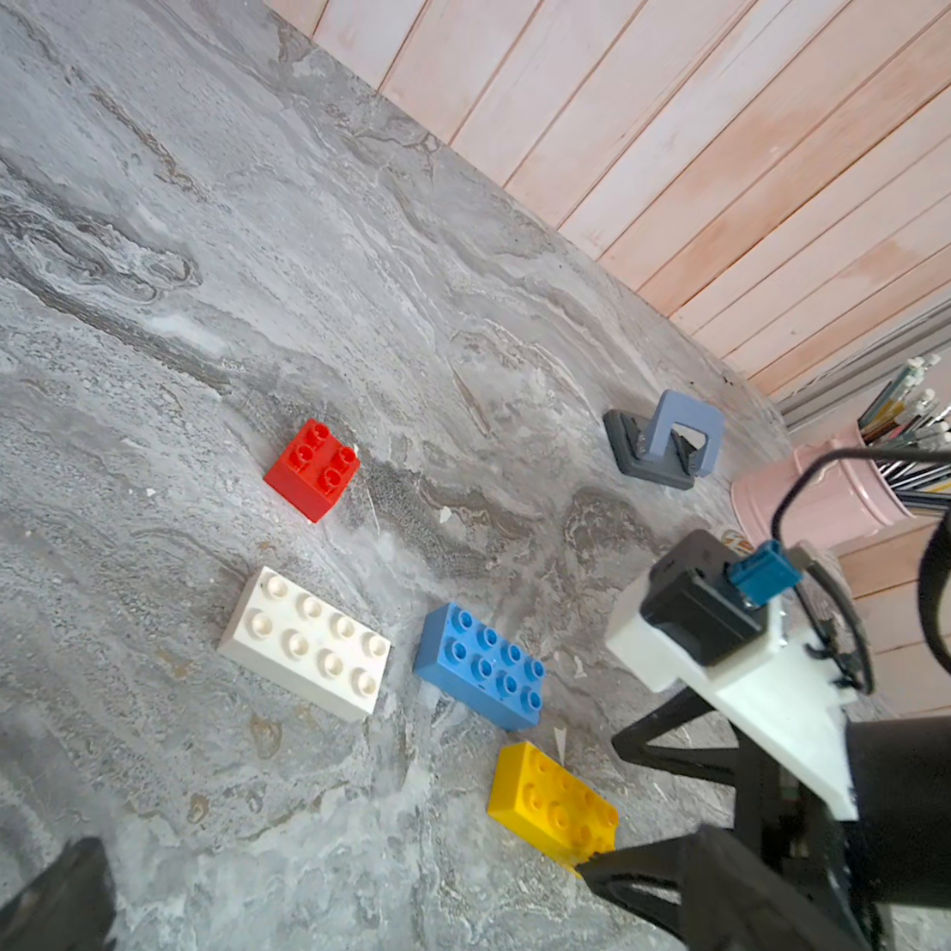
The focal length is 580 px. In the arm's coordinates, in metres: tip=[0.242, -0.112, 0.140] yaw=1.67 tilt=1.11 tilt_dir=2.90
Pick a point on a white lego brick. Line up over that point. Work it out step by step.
White lego brick: pixel (288, 634)
Where the gripper would land: (176, 876)
Error right in the image ≈ 0.023 m
Error up in the image ≈ 0.075 m
Image right, in the arm's axes = (cos(yaw), sin(yaw)) = (cos(1.67), sin(1.67)) = (-0.099, 0.995)
Image up, in the arm's axes = (-sin(yaw), cos(yaw)) = (-0.995, -0.099)
Move = error right * image right + error up * image up = 0.023 * (-0.099, 0.995) + 0.075 * (-0.995, -0.099) = (-0.077, 0.015) m
New position = tip + move = (0.242, -0.112) + (-0.077, 0.015) = (0.165, -0.097) m
Length of the move = sqrt((-0.077)^2 + 0.015^2) = 0.078 m
Lined up before the move (within 0.02 m)? 0.078 >= 0.02, so no
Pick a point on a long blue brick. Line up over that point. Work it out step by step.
Long blue brick: pixel (472, 663)
Where the gripper would land: (176, 876)
Error right in the image ≈ 0.117 m
Error up in the image ≈ 0.083 m
Image right, in the arm's axes = (cos(yaw), sin(yaw)) = (cos(1.67), sin(1.67)) = (-0.099, 0.995)
Image up, in the arm's axes = (-sin(yaw), cos(yaw)) = (-0.995, -0.099)
Move = error right * image right + error up * image up = 0.117 * (-0.099, 0.995) + 0.083 * (-0.995, -0.099) = (-0.094, 0.108) m
New position = tip + move = (0.242, -0.112) + (-0.094, 0.108) = (0.148, -0.004) m
Length of the move = sqrt((-0.094)^2 + 0.108^2) = 0.143 m
Lined up before the move (within 0.02 m)? 0.143 >= 0.02, so no
